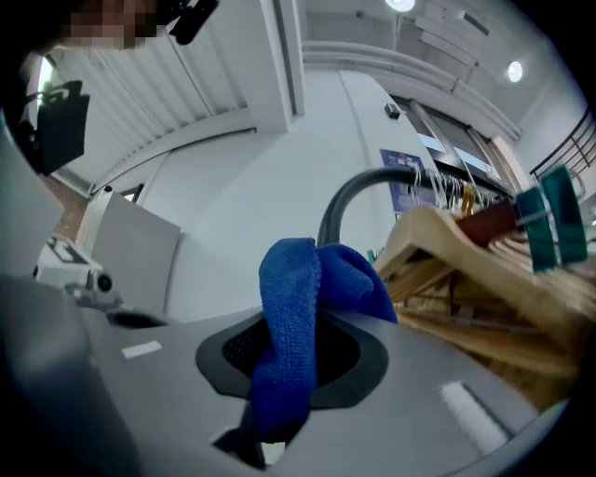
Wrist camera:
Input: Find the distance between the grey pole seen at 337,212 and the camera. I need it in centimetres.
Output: Depth: 14.0 centimetres.
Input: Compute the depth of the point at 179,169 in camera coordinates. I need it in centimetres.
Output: That's 88.4 centimetres.
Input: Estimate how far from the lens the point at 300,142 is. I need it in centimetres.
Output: I'd estimate 80.9 centimetres.
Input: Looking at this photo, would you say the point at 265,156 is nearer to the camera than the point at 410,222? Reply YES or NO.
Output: NO
